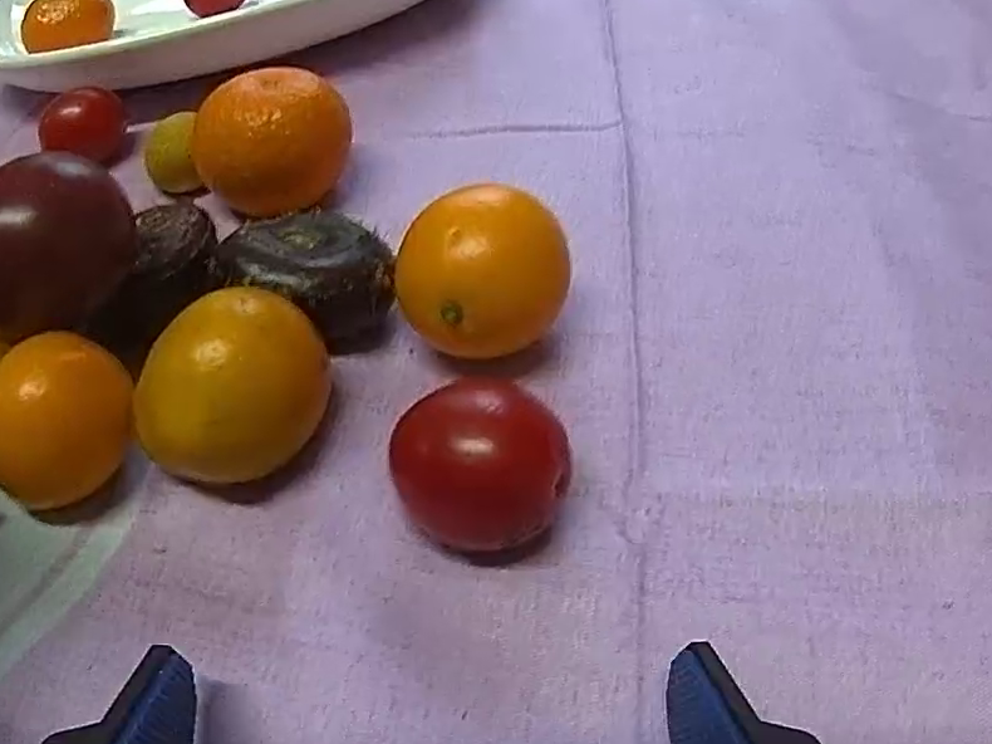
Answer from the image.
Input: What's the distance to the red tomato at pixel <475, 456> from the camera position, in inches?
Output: 5.1 inches
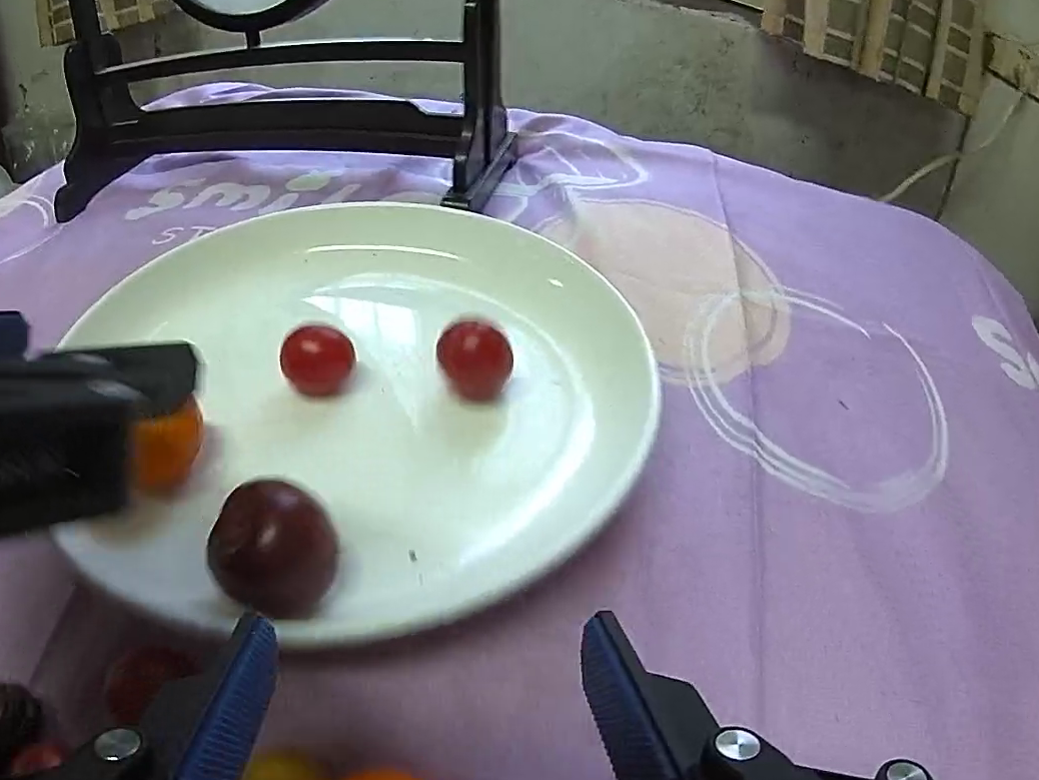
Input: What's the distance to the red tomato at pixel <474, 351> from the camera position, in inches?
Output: 9.3 inches
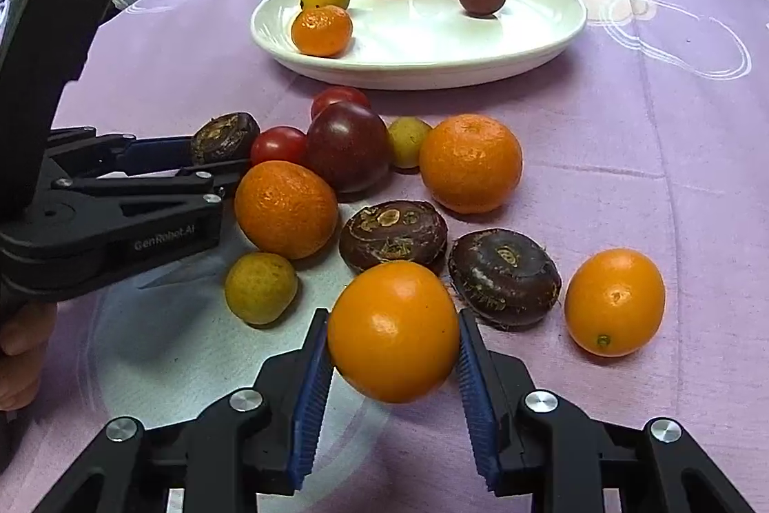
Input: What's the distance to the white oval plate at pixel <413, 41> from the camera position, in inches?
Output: 11.7 inches
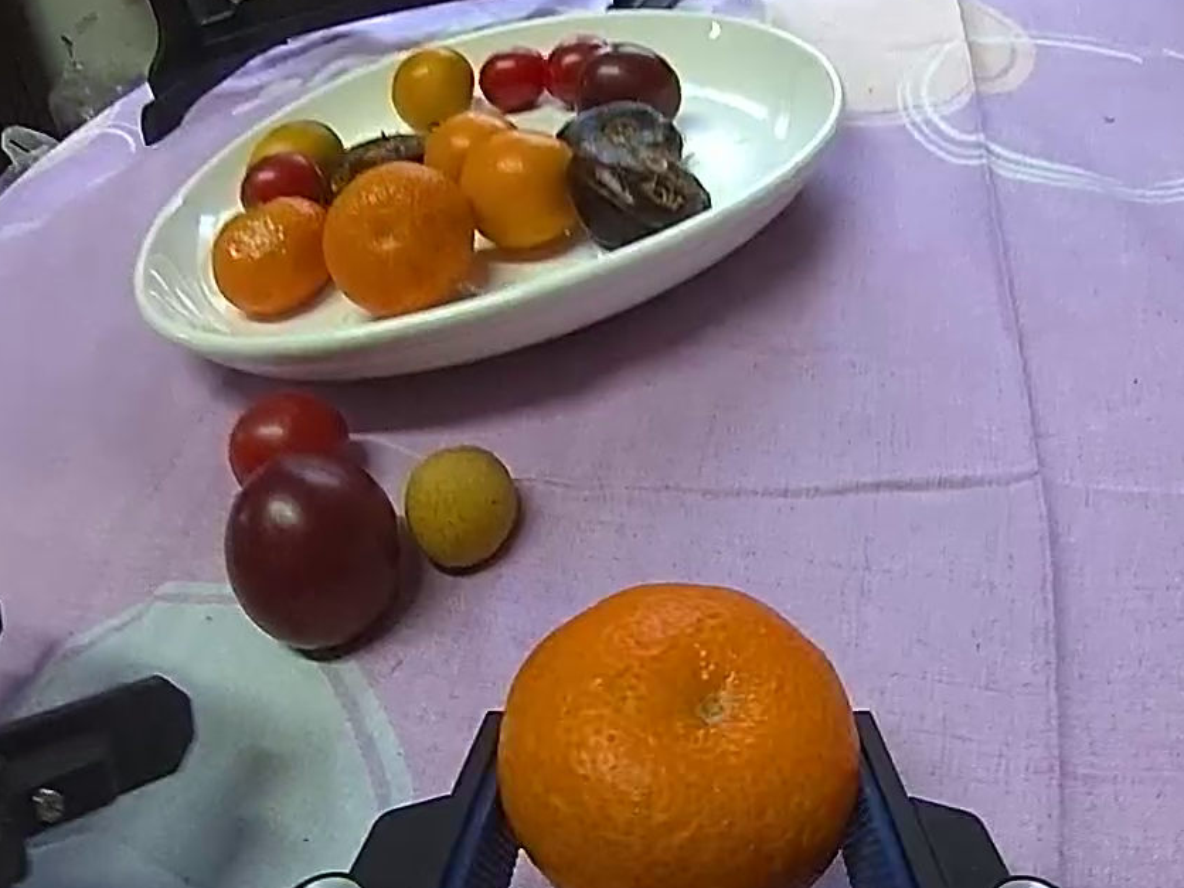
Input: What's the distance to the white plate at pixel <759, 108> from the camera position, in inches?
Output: 11.9 inches
